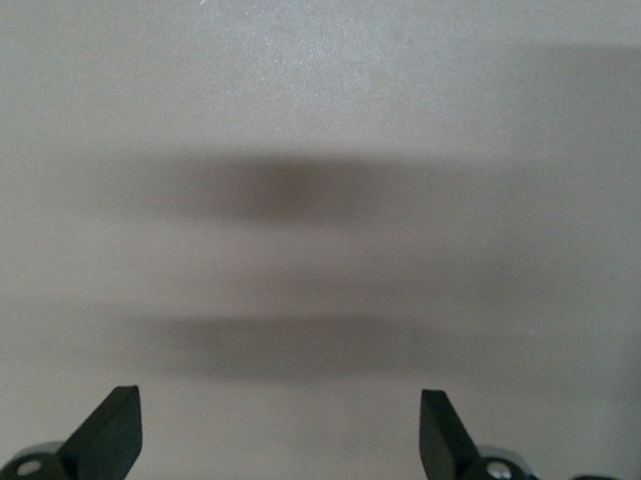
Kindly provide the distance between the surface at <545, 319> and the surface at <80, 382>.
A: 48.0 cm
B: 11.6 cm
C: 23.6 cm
C: 23.6 cm
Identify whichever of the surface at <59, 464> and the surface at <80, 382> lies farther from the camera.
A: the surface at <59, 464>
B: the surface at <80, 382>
B: the surface at <80, 382>
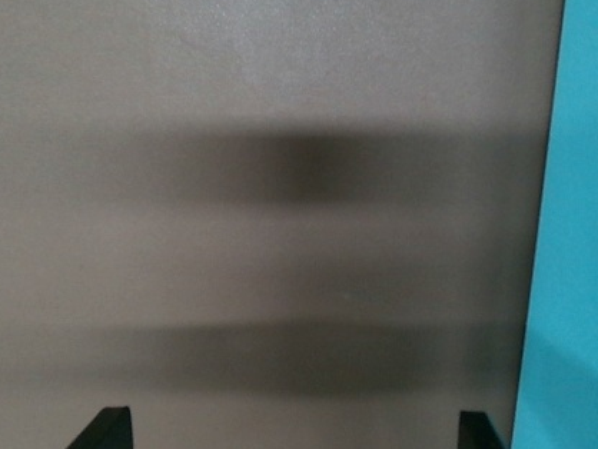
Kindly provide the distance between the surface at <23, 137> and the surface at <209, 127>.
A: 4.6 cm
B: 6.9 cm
B: 6.9 cm
